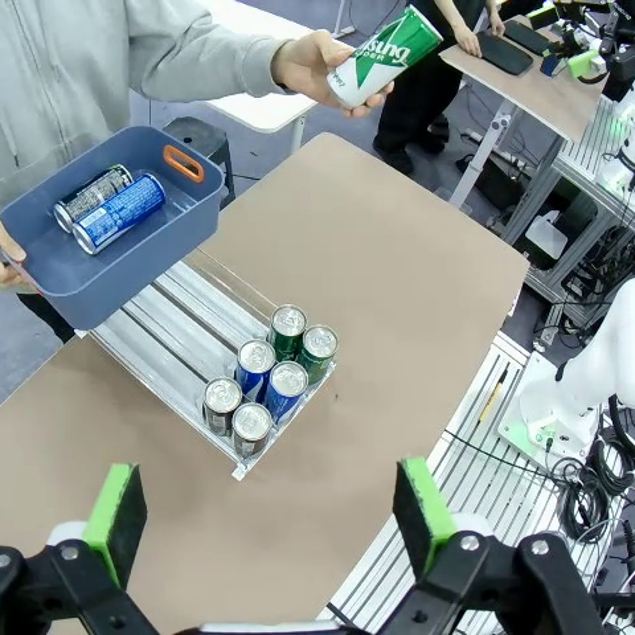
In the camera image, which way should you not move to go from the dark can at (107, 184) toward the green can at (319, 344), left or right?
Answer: Left.
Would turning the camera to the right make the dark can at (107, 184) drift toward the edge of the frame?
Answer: Yes.
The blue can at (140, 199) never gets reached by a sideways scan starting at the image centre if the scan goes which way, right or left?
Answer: Right.
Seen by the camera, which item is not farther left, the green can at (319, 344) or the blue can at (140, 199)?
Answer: The green can.
